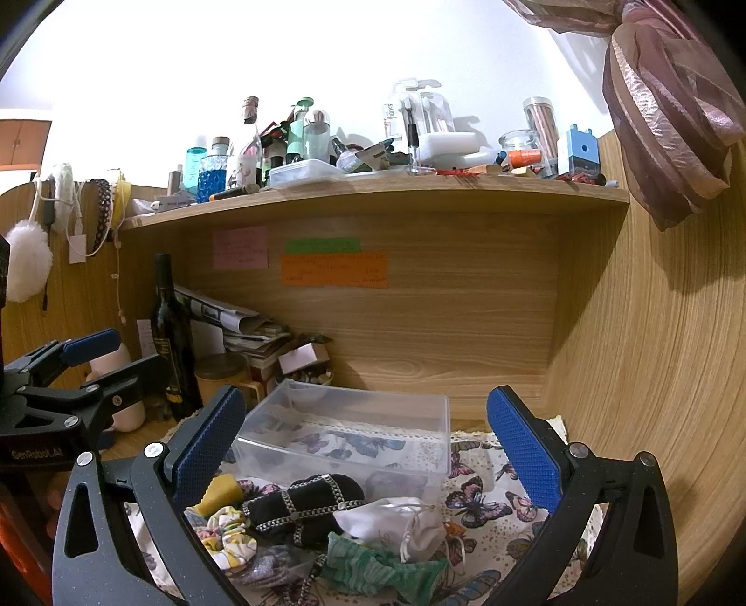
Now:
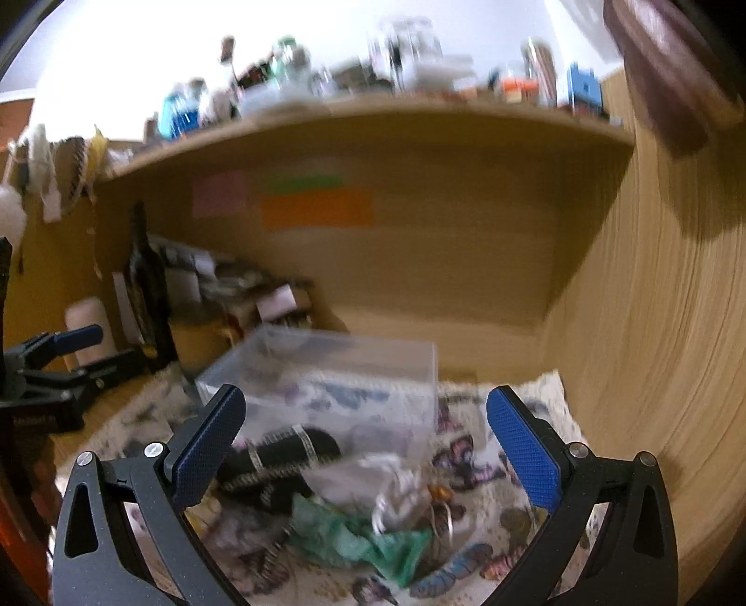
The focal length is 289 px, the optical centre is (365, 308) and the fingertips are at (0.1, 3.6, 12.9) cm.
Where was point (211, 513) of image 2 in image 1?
[249, 551]
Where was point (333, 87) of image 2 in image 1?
[354, 159]
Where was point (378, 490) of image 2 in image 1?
[402, 526]
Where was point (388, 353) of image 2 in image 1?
[403, 406]
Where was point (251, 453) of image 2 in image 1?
[284, 497]
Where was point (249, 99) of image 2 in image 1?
[276, 170]
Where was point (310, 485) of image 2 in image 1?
[341, 525]
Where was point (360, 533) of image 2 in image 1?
[386, 563]
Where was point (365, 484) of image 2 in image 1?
[390, 522]
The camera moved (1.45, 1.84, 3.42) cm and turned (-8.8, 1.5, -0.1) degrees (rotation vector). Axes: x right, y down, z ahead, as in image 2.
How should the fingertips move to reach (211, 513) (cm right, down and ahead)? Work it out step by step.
Same point in image 1: (249, 551)
Lens distortion: too large to triangulate
Estimated depth: about 16.8 cm
Right of the camera: about -12.8 cm
Down from the camera: about 17.0 cm
Offset = (right, down, depth) - fingertips = (-12.8, 17.0, 16.8) - (0.1, 3.6, 12.9) = (-12.9, 13.4, 3.9) cm
Between the fingers? no
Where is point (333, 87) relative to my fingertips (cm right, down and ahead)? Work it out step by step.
Same point in image 1: (354, 159)
Lens distortion: too large to triangulate
Estimated depth: about 21.4 cm
Right of the camera: about -3.1 cm
Down from the camera: about -21.1 cm
Offset = (right, down, depth) - fingertips = (-3.1, -21.1, 21.4) - (0.1, 3.6, 12.9) = (-3.2, -24.7, 8.5) cm
Between the fingers? no
